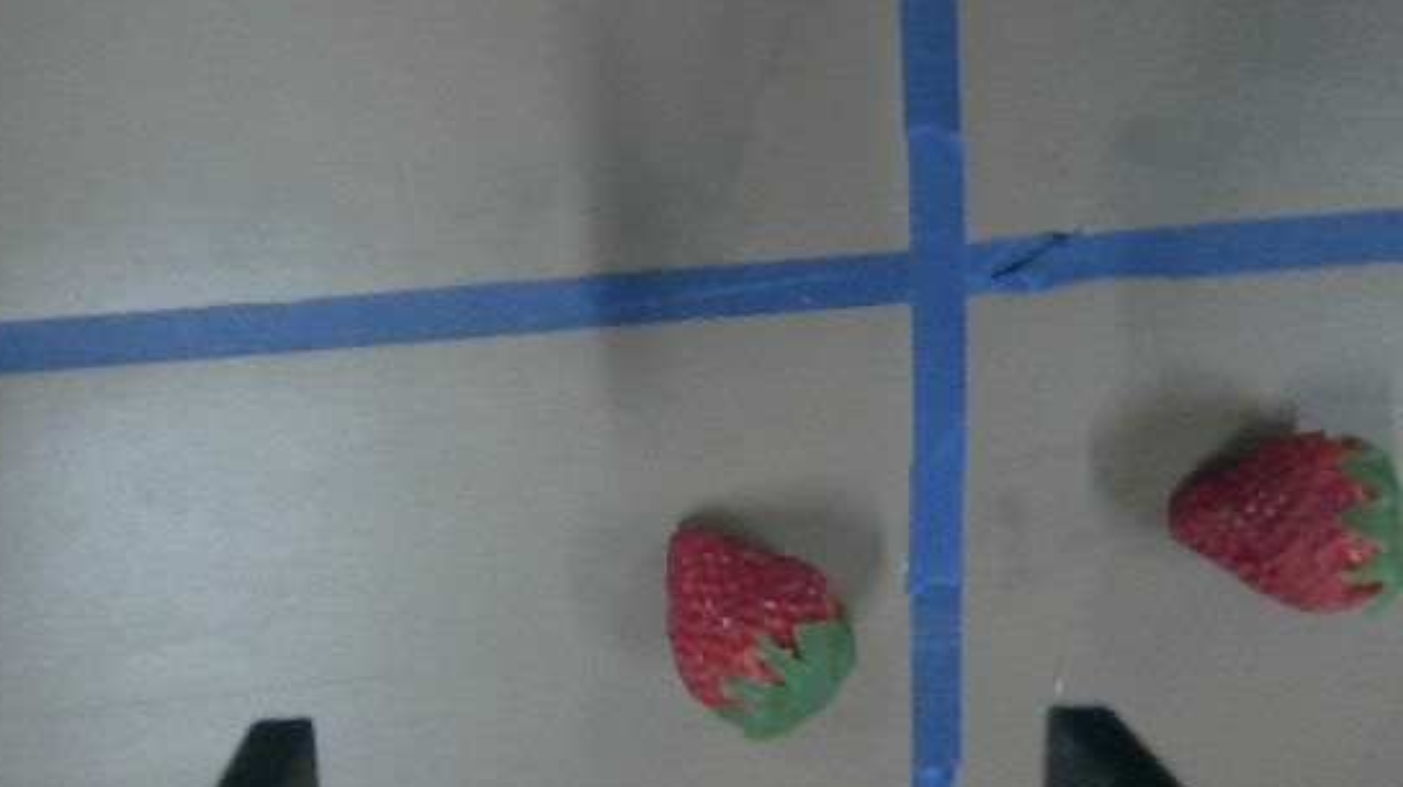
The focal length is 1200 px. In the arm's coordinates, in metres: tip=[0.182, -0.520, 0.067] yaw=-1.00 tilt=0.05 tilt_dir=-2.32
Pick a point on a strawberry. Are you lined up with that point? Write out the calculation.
Strawberry: at (760, 626)
Going straight down, the gripper lands at: (644, 552)
Error right in the image ~ 0.019 m
Error up in the image ~ -0.004 m
Image right, in the arm's axes = (cos(yaw), sin(yaw)) = (cos(-1.00), sin(-1.00)) = (0.540, -0.841)
Image up, in the arm's axes = (-sin(yaw), cos(yaw)) = (0.841, 0.540)
Move = error right * image right + error up * image up = 0.019 * (0.540, -0.841) + (-0.004) * (0.841, 0.540) = (0.007, -0.018) m
New position = tip + move = (0.182, -0.520) + (0.007, -0.018) = (0.189, -0.538) m
Distance to move = sqrt(0.007**2 + (-0.018)**2) = 0.019 m
Lined up (within 0.02 m)? 0.019 < 0.02, so yes
